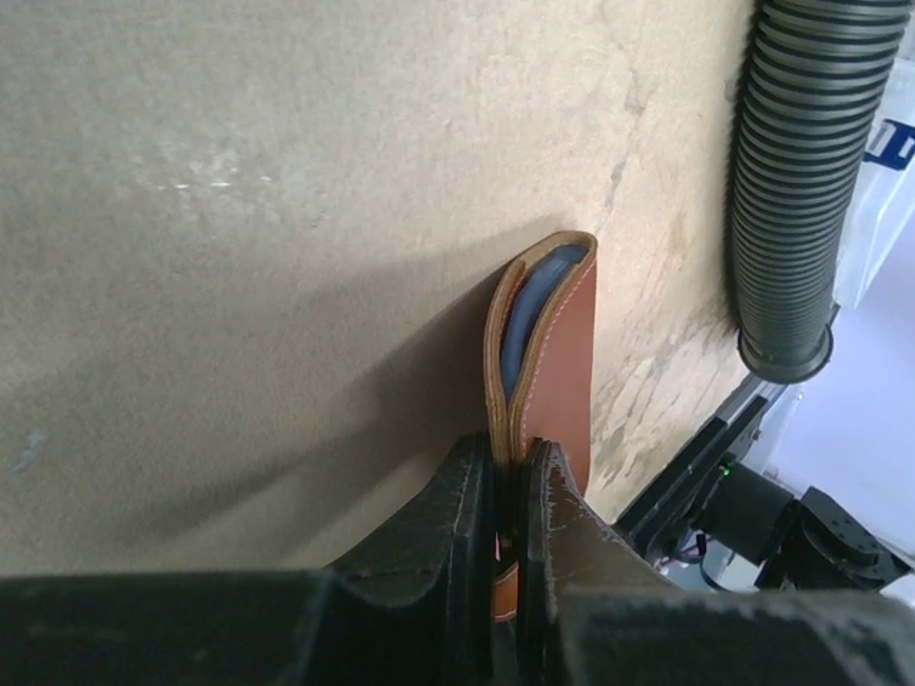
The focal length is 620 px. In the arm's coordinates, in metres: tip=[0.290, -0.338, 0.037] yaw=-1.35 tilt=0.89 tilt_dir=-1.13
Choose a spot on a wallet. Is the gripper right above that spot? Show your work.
Wallet: pixel (543, 300)
Going straight down, the gripper lands at: (433, 396)
Offset right in the image ≈ 0.022 m
Offset up in the image ≈ 0.027 m
Image right, in the arm's axes = (cos(yaw), sin(yaw)) = (cos(-1.35), sin(-1.35)) = (0.219, -0.976)
Image up, in the arm's axes = (-sin(yaw), cos(yaw)) = (0.976, 0.219)
Move = offset right × image right + offset up × image up = 0.022 × (0.219, -0.976) + 0.027 × (0.976, 0.219) = (0.031, -0.016) m
Target = tip + move = (0.290, -0.338) + (0.031, -0.016) = (0.321, -0.354) m
Length of the move = √(0.031² + (-0.016)²) = 0.035 m
Lined up (within 0.02 m)? 0.035 ≥ 0.02, so no
